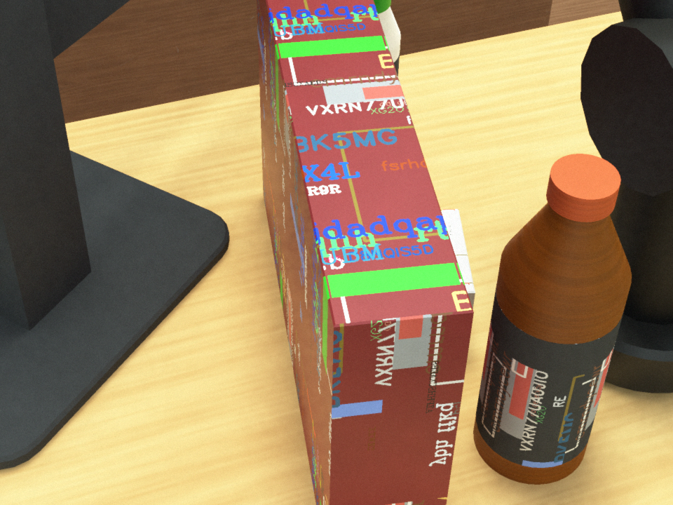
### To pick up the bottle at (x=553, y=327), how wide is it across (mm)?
Best guess: 58 mm.

